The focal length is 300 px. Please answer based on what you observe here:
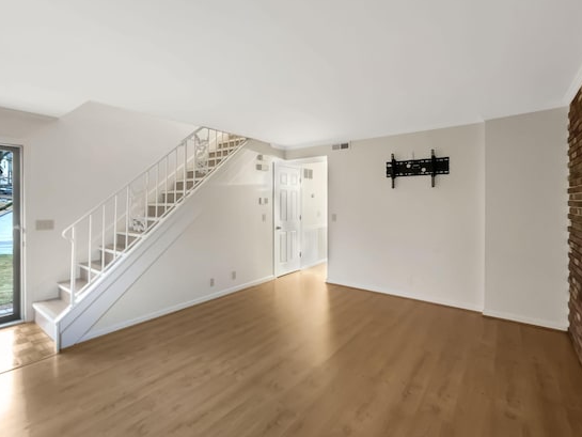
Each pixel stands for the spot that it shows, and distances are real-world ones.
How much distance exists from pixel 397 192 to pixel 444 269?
129cm

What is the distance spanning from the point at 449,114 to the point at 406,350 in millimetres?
2820

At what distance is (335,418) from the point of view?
1.98 m

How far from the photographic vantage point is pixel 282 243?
5.94m

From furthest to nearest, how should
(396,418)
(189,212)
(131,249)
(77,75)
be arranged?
(189,212) > (131,249) > (77,75) > (396,418)

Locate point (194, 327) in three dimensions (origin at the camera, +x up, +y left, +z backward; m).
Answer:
(-1.27, 1.12, -3.45)

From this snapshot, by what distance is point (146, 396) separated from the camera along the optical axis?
2.18m

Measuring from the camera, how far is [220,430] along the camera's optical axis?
186cm

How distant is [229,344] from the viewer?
9.97ft

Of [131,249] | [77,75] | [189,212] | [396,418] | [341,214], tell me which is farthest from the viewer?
[341,214]

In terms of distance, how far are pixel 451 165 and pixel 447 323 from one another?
2.09 metres

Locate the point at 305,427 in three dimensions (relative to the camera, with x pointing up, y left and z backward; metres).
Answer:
(-1.34, -0.09, -1.89)

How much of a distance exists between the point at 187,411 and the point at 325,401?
97 centimetres

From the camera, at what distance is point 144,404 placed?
2089 millimetres

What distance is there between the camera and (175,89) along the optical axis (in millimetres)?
2902

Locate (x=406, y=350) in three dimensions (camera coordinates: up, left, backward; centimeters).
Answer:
(-129, -111, -295)

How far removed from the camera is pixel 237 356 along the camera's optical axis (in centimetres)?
280

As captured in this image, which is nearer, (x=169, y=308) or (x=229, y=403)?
(x=229, y=403)

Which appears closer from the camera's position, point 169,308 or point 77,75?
point 77,75

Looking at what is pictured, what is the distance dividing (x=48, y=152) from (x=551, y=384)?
18.2 ft

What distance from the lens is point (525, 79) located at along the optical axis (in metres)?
2.85

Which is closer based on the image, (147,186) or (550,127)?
(550,127)

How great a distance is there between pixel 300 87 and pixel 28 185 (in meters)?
3.31
